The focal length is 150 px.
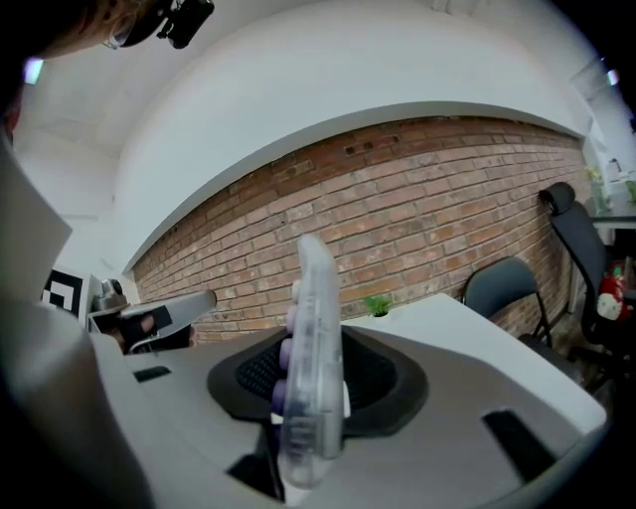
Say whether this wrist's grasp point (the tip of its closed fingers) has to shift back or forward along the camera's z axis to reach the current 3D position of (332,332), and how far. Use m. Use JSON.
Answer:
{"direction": "back", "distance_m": 0.026}

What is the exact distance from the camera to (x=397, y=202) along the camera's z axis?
1.571 ft

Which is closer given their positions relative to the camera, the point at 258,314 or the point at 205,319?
the point at 258,314

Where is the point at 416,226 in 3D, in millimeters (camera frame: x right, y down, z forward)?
(350, -97, 471)

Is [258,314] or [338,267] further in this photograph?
[258,314]

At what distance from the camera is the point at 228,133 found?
0.44 m

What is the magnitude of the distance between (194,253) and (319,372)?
3.055 feet

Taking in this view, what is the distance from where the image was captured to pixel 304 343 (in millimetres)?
74

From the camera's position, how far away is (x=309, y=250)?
11.6 cm

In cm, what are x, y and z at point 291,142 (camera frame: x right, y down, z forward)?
(-9.1, -38.0, 44.1)

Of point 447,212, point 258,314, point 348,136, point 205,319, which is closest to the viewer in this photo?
point 447,212

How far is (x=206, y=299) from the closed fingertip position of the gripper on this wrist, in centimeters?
12.1

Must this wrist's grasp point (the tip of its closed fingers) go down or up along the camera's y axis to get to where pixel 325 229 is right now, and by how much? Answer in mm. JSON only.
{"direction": "up", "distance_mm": 142}

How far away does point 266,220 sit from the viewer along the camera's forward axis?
1.913ft

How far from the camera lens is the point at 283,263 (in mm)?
581

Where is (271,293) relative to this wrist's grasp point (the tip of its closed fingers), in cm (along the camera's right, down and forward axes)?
(-18.8, 11.7, 49.6)

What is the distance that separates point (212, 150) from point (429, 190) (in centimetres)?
85.3

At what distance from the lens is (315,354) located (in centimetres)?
6.9

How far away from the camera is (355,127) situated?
433 mm

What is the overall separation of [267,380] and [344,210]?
52.0cm

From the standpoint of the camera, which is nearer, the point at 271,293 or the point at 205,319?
the point at 271,293

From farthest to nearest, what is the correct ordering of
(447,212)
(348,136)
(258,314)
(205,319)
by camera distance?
(205,319), (258,314), (348,136), (447,212)

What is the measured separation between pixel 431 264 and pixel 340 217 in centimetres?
37.9

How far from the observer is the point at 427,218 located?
0.46 meters

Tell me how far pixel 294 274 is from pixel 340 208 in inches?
12.00

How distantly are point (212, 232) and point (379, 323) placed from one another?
81.5cm

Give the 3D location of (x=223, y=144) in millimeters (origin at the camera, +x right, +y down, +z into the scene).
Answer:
(-366, -420, 444)
